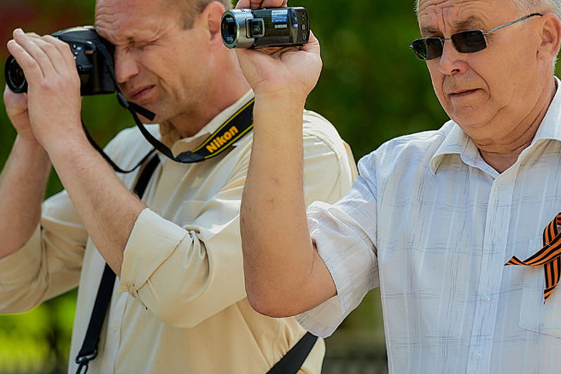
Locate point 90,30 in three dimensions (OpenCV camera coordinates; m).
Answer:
(-0.50, -0.41, 5.77)

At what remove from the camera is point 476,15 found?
14.3 feet

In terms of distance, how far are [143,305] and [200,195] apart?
0.46 metres

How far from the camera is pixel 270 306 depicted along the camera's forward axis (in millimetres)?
4348

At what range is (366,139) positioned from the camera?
495 inches

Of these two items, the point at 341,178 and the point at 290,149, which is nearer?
the point at 290,149

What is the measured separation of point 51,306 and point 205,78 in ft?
40.8

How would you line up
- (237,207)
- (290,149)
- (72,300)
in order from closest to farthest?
(290,149)
(237,207)
(72,300)

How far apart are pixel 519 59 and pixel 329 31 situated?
8.08 metres

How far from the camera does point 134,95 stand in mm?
5784

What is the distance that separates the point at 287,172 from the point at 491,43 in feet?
1.63

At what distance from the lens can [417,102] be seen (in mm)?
12535

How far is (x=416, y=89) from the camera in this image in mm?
12519

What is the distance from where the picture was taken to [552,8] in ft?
14.9

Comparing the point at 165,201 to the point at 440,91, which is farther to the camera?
the point at 165,201

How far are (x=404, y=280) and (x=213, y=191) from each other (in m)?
1.12

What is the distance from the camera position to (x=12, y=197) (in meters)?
5.93

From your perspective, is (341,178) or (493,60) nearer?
(493,60)

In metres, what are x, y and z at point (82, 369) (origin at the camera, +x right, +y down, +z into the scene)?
(-0.50, 0.46, 5.60)

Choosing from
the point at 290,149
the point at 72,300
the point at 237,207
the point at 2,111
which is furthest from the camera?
the point at 72,300

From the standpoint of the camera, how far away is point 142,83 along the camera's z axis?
5.74 metres

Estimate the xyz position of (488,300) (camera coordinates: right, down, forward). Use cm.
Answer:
(40, 22, 423)

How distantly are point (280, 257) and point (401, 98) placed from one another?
8.26 metres
